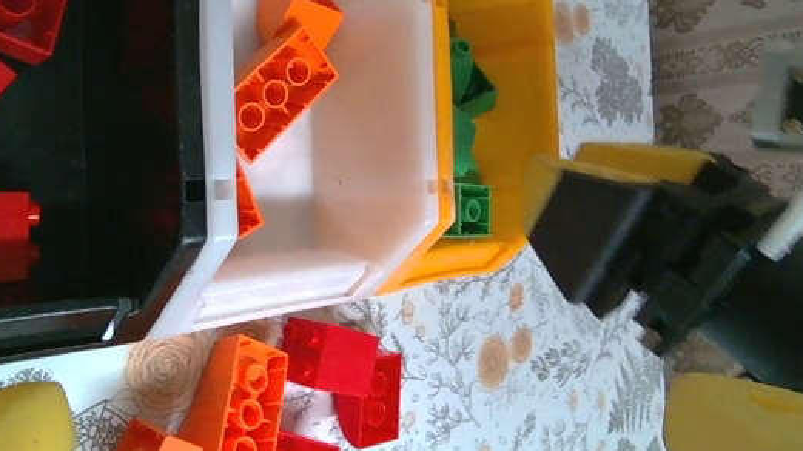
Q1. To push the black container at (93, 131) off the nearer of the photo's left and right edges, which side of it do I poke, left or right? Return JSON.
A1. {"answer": "right"}

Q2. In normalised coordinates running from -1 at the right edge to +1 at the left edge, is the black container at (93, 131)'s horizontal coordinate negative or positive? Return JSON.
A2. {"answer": "positive"}

